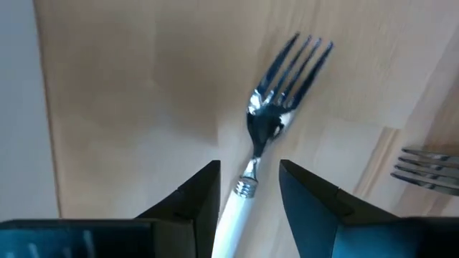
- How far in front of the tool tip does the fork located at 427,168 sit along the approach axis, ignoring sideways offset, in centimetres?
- 2.3 centimetres
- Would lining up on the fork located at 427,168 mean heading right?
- yes
